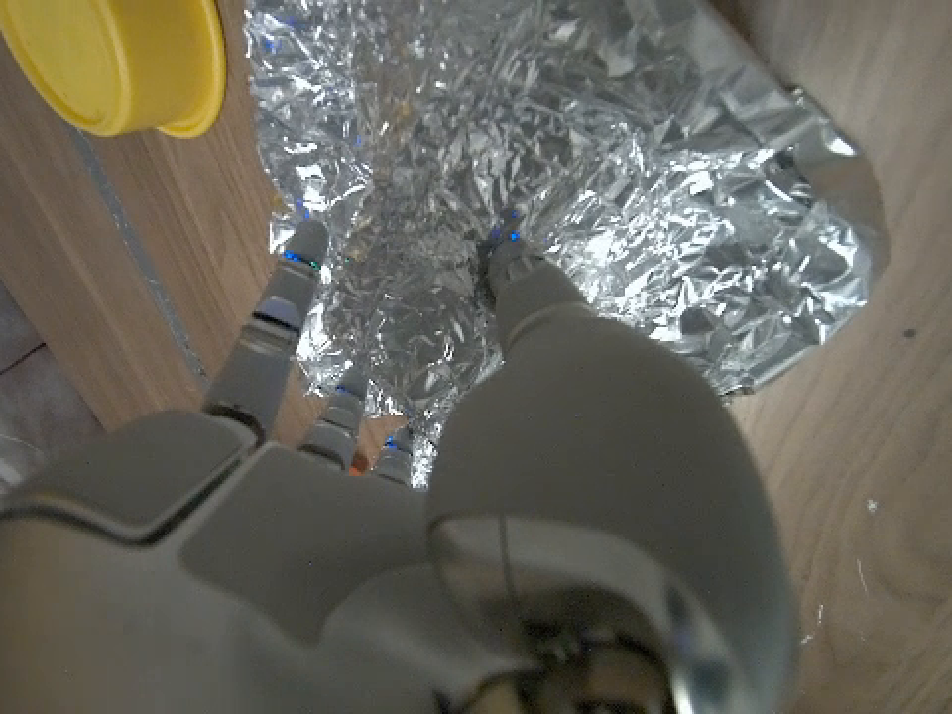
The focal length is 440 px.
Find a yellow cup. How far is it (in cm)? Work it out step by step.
Position in the image: (112, 64)
Endpoints: (20, 69), (225, 69)
Span in the image = 225 - 20 = 205 px
Real span ≈ 8.3 cm
Depth = focal length · real span / span in the image = 440 · 8.3 / 205 = 17.8 cm
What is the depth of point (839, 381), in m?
0.150
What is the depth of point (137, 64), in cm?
16.6
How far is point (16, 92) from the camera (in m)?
0.271
